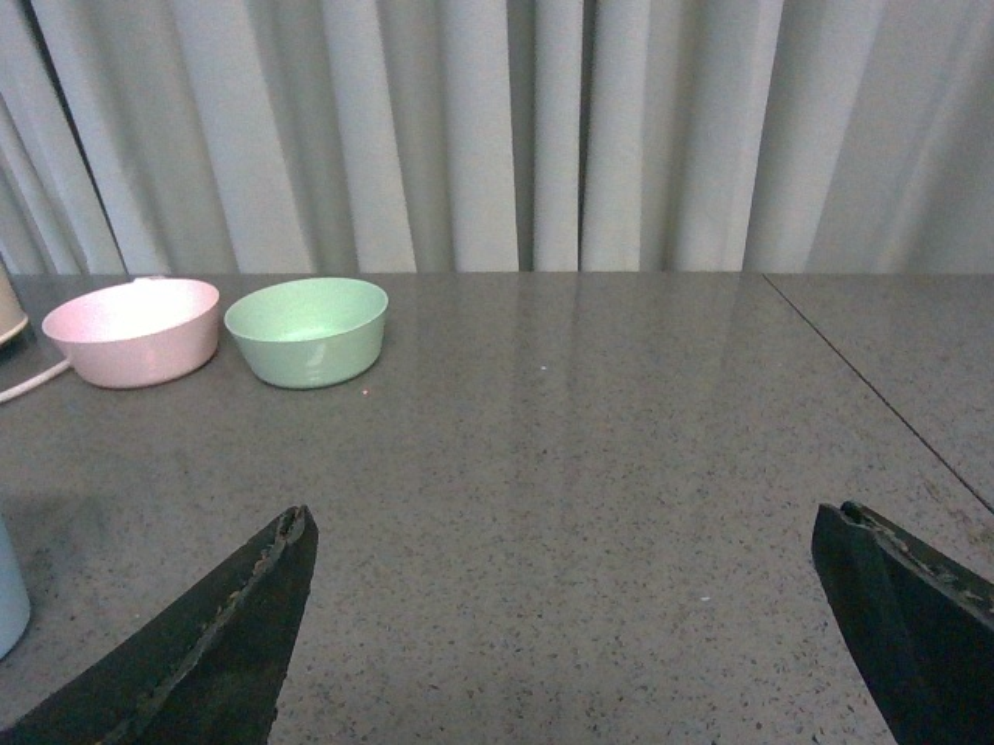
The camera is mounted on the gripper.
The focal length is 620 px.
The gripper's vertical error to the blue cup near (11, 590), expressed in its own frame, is 14.1 cm down.
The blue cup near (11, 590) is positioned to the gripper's left.
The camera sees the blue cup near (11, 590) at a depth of 26.4 cm.
